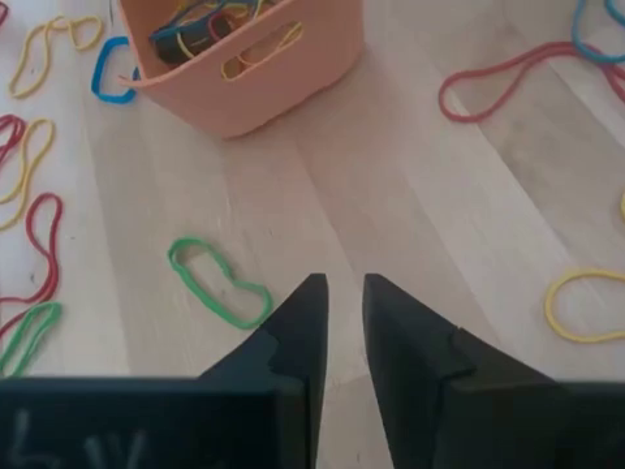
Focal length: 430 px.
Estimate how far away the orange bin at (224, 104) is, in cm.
25.4
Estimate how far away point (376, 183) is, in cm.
23.3
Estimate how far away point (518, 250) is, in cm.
19.9
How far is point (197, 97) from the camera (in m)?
0.22
